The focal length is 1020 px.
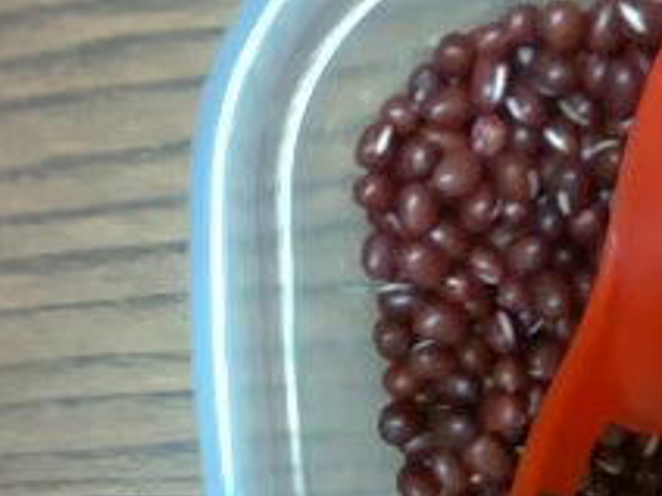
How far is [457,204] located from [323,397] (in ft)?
0.180

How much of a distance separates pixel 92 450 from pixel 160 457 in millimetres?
13

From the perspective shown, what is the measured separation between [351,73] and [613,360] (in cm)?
8.4

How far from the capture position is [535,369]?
145 mm

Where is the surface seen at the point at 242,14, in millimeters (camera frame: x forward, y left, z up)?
(189, 15, 42)

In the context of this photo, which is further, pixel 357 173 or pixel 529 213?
pixel 357 173

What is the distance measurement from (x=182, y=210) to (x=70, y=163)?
0.023m

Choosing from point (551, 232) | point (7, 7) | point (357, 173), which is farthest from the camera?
point (7, 7)

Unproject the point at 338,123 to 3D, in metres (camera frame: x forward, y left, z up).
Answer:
(0.186, -0.002, 0.022)

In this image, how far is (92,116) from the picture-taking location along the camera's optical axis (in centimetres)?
20.2

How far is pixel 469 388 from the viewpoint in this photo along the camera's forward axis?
14.8cm

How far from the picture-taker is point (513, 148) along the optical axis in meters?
0.149

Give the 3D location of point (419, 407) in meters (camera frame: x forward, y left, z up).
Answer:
(0.152, -0.014, -0.024)

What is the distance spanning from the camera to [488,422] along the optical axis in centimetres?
14.6

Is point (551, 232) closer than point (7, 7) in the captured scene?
Yes

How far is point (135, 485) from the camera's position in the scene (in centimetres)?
19.9

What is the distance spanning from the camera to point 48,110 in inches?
8.02

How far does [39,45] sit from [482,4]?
0.084 m

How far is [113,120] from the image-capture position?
0.201m

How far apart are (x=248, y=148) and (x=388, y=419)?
6.0cm

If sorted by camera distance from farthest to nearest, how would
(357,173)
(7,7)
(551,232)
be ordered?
(7,7), (357,173), (551,232)

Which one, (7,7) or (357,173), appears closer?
(357,173)

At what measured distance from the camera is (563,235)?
0.145 meters
